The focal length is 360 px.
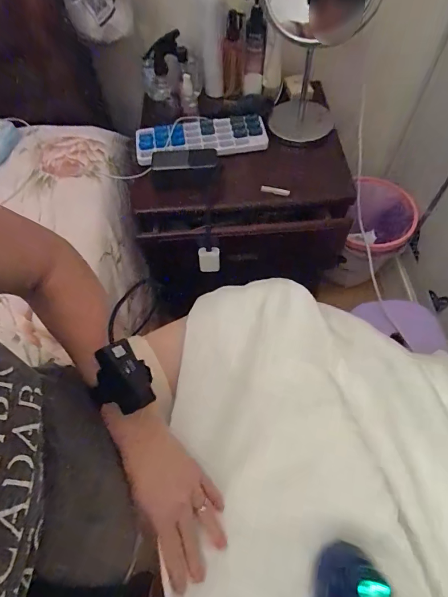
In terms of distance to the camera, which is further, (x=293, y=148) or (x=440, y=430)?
(x=293, y=148)

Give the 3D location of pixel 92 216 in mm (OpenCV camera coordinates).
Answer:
(-270, -168, 736)

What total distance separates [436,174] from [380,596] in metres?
1.382

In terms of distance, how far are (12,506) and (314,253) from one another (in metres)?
0.955

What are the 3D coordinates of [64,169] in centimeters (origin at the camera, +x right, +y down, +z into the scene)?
(-33.1, -26.8, 74.4)

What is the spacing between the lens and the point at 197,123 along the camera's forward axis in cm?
80.2

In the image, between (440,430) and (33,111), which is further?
(33,111)

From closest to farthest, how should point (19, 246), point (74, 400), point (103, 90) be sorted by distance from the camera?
point (19, 246) < point (74, 400) < point (103, 90)

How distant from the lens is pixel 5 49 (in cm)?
76.2

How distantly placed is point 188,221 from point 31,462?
0.569 meters

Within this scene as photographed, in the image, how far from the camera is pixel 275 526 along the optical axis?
449mm

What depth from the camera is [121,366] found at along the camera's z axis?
348 millimetres

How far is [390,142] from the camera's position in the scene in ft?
4.190

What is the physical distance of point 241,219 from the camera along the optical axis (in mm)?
733

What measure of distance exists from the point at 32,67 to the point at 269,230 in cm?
63.1

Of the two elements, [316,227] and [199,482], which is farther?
[316,227]

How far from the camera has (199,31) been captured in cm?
85.3

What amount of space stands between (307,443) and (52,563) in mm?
328

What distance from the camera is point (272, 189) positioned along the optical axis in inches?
28.54

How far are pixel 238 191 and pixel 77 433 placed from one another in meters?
0.546

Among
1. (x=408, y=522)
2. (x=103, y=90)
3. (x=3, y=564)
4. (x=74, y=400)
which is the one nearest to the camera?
(x=3, y=564)

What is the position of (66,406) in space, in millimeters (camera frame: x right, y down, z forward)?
(-163, 112, 371)

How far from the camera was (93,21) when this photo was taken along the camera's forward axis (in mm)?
711
